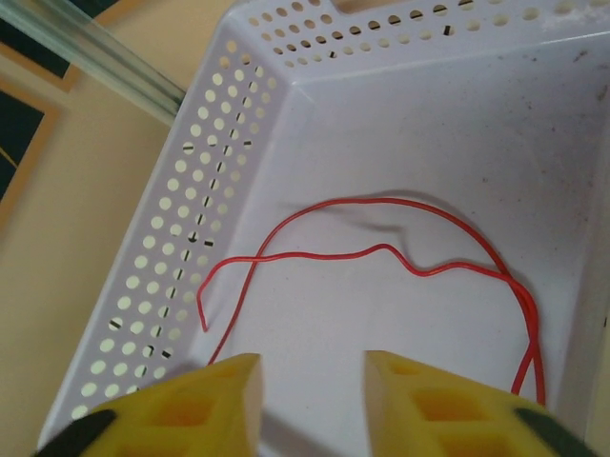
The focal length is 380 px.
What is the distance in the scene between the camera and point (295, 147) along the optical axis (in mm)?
303

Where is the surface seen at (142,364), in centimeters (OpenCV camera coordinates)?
(-11.7, 9.5, 26.9)

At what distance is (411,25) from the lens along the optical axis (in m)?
0.232

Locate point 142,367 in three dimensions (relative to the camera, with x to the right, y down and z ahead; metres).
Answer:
(-0.117, 0.097, 0.269)

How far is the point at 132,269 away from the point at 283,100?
0.188 metres

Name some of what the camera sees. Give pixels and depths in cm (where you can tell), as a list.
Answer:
- lilac basket (191, 238): 29.2 cm
- red cable (380, 245)

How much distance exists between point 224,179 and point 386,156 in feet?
0.424

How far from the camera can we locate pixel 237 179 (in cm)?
30.9

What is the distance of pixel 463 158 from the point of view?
21.5 cm

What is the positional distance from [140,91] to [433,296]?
44.6 centimetres

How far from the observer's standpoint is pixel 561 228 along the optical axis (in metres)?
0.174

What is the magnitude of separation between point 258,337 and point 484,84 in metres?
0.216

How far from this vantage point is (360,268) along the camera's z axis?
231mm

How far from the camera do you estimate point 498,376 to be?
0.554 ft

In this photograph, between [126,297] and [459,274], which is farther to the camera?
[126,297]

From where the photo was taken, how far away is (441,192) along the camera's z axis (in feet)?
0.708

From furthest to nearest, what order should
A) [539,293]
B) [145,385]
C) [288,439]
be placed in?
1. [145,385]
2. [288,439]
3. [539,293]

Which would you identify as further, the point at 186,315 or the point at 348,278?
the point at 186,315
